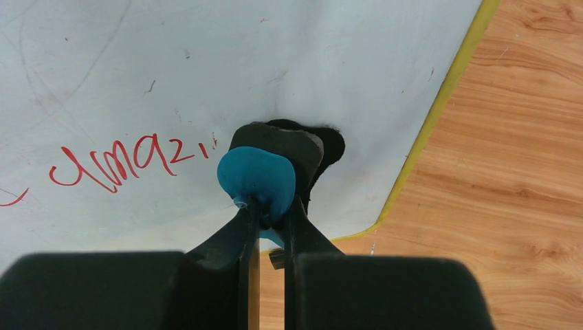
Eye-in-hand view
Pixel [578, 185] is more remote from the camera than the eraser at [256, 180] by 0.19 metres.
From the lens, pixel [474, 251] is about 0.29 metres away.
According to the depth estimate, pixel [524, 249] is 0.30 metres from the camera.
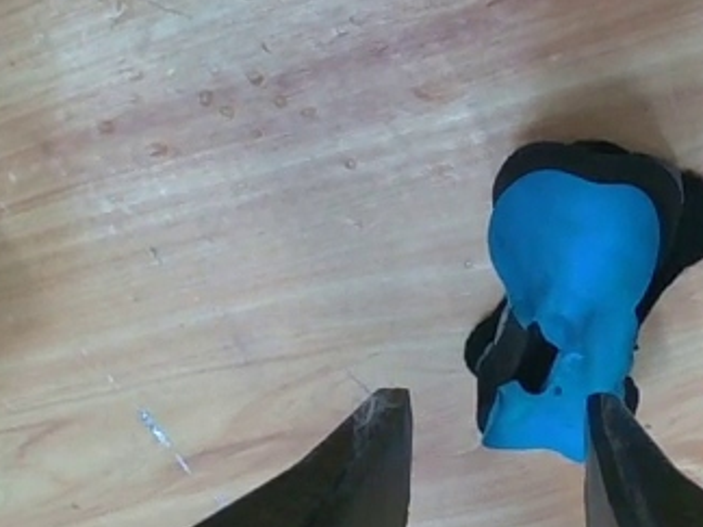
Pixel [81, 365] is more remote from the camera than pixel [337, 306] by 0.04 metres.
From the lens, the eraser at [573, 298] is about 0.17 metres away.
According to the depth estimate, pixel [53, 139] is 0.22 metres from the camera.
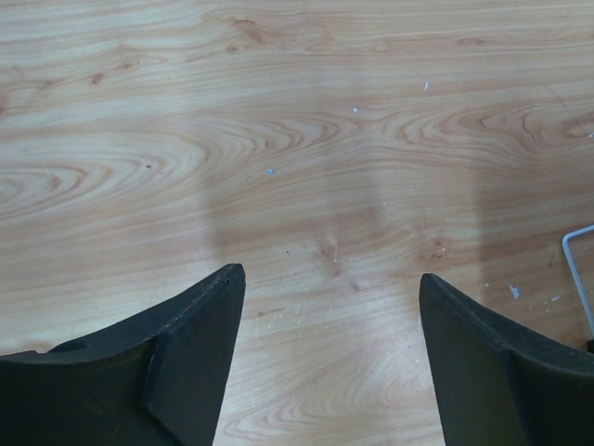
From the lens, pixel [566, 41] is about 0.33 metres away.
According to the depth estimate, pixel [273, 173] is 0.31 metres from the camera.
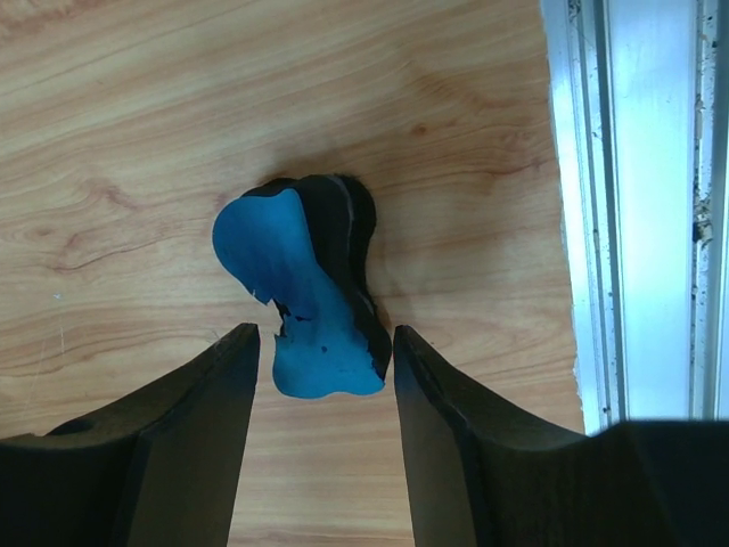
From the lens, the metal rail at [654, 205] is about 0.15 metres away.
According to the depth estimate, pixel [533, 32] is 0.12 metres from the camera.
